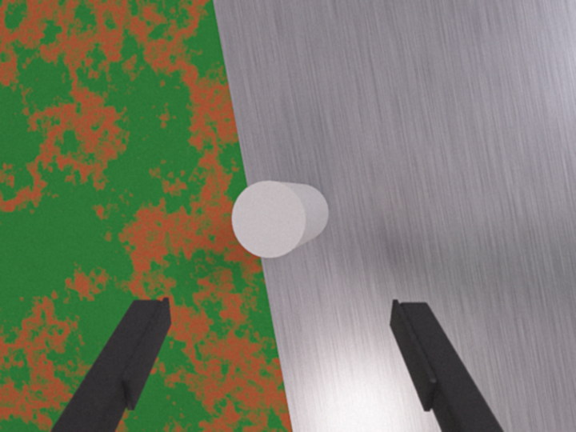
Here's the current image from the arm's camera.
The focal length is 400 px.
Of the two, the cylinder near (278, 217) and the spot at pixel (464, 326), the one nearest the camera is the cylinder near (278, 217).
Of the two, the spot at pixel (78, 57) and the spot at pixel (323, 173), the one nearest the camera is the spot at pixel (323, 173).
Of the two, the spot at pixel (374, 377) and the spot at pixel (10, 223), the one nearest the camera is the spot at pixel (374, 377).
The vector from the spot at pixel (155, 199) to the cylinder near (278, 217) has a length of 132 millimeters.
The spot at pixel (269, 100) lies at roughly 261 millimeters from the camera.
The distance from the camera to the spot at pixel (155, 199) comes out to 287 millimeters.
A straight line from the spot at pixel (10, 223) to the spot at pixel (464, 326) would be 344 millimeters long.
